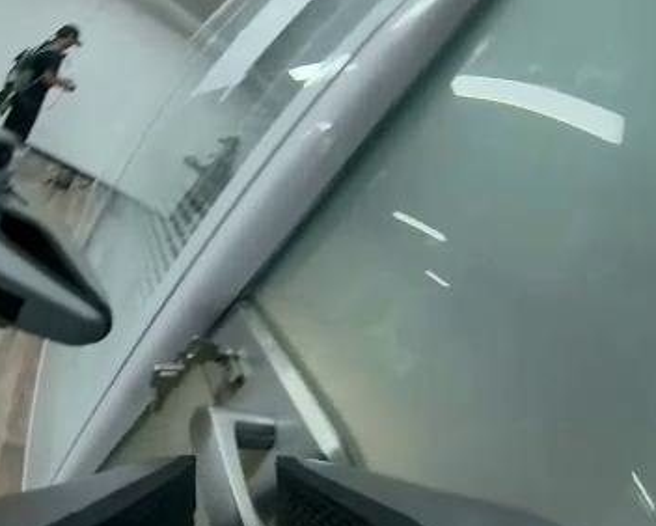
| 3D distance between the lever @ x=237, y=525 and the surface at x=256, y=161 | 25.8 cm |
| true distance the surface at x=315, y=92 to the surface at x=79, y=137 | 269.2 cm |
| farther item, the surface at x=94, y=396 vs the lever @ x=237, y=525 | The surface at x=94, y=396 |
| lens-to-surface at x=256, y=161 distance | 24.4 cm |
| foreground pick, the surface at x=386, y=127 vs the surface at x=79, y=137 | The surface at x=386, y=127 |
